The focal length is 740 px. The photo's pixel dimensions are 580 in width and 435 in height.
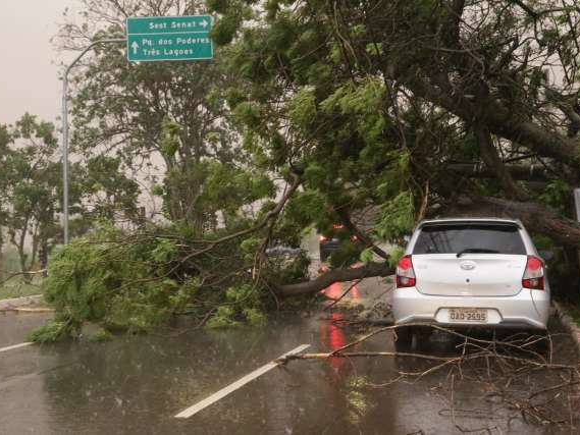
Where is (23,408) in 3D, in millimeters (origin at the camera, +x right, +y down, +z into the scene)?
(-2482, 1778, 6868)

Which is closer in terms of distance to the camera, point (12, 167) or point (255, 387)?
point (255, 387)

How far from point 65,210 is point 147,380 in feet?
39.4

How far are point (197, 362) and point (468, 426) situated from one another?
412 centimetres

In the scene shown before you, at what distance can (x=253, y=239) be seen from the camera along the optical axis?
37.4 feet

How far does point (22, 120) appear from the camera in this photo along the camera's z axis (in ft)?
91.4

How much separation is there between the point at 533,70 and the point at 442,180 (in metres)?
2.40

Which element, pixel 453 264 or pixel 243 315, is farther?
pixel 243 315

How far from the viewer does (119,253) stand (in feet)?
35.2

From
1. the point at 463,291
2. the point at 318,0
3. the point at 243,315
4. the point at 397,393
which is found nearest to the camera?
the point at 397,393

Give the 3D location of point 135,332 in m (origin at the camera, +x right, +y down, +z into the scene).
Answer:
(-2.44, 1.82, 11.62)

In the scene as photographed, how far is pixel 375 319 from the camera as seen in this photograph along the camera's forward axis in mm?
12285

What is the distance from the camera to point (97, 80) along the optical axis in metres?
25.9

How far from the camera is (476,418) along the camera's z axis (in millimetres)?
6090

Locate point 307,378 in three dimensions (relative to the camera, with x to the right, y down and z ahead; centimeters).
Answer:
(18, 171, 782)

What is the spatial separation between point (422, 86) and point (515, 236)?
3.40m

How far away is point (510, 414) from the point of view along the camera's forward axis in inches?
243

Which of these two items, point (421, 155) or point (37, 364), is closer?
point (37, 364)

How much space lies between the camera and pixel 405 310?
28.3ft

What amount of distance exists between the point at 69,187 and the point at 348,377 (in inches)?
772

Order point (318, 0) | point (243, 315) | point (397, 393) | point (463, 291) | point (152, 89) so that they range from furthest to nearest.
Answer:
point (152, 89) > point (243, 315) > point (318, 0) > point (463, 291) > point (397, 393)

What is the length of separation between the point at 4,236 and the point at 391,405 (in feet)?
79.5

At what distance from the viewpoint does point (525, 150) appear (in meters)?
13.1
